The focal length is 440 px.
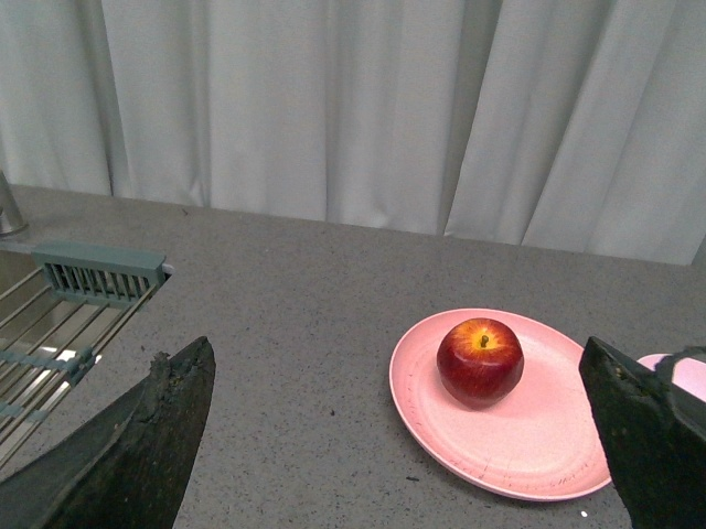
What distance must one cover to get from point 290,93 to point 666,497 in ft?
2.17

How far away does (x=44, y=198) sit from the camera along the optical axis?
807 mm

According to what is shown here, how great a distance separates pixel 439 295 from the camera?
597 millimetres

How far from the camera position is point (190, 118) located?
72.4 centimetres

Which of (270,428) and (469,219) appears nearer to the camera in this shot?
(270,428)

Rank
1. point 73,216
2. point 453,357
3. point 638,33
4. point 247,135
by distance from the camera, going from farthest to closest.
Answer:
point 73,216, point 247,135, point 638,33, point 453,357

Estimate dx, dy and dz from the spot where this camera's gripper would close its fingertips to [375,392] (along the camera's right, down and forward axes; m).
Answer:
(0.014, 0.106, 0.348)

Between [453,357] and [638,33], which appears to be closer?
[453,357]

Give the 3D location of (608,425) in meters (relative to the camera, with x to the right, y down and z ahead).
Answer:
(0.052, 0.031, 0.089)

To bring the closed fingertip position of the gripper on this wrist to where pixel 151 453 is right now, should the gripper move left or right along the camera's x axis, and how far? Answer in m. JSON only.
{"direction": "left", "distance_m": 0.044}

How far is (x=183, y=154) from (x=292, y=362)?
0.46m

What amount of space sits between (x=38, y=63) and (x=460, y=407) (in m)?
0.80

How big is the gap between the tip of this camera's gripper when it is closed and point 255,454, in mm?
334

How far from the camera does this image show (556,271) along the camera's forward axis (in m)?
0.66

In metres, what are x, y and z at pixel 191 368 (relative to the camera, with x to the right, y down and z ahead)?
(-0.031, 0.019, 0.086)

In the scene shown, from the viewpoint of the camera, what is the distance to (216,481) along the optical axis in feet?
1.20

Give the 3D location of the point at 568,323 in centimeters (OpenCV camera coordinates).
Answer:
(27.6, 6.7, 55.9)

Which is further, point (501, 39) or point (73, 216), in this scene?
point (73, 216)

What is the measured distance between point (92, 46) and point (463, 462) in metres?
0.79

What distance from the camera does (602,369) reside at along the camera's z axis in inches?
3.56

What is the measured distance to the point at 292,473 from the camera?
374 mm

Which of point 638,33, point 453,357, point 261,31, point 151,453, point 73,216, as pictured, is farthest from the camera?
point 73,216

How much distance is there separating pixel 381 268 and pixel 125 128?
0.48m

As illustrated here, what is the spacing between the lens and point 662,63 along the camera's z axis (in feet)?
1.83

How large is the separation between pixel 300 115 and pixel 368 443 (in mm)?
482

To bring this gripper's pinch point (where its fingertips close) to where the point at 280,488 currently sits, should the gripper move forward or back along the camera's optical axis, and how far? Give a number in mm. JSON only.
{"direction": "forward", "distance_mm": 260}

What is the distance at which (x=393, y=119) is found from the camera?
2.126 feet
